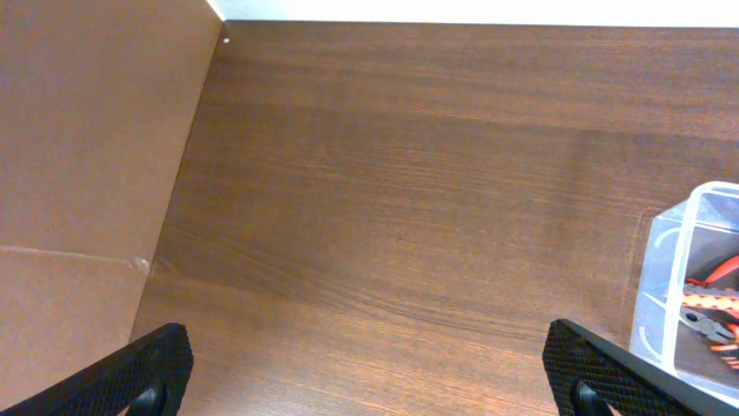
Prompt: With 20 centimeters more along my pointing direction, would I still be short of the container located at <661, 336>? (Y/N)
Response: N.

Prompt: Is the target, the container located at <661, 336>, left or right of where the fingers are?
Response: right

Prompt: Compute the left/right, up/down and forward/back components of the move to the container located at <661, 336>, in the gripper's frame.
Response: Right 25.4 centimeters / down 17.1 centimeters / forward 17.2 centimeters.

